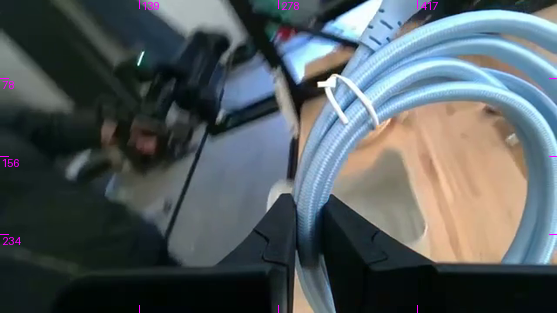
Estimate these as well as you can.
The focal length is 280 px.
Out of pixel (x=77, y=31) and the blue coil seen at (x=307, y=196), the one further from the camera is pixel (x=77, y=31).
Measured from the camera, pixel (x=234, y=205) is one hundred ninety centimetres away.
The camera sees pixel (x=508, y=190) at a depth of thirty-four centimetres.
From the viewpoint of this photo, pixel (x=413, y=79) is ten centimetres away.
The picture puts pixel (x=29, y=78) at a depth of two hundred fifty centimetres.
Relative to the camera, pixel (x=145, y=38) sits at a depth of two hundred fifty-five centimetres.
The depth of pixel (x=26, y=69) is two hundred forty-five centimetres.
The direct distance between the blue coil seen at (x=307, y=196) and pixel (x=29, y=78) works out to three hundred thirty-nine centimetres.
